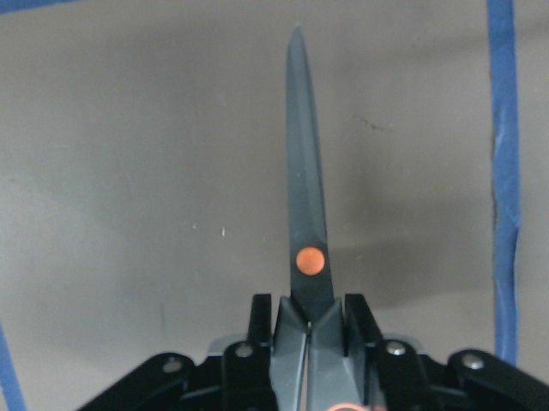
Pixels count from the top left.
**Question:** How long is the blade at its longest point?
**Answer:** 11cm.

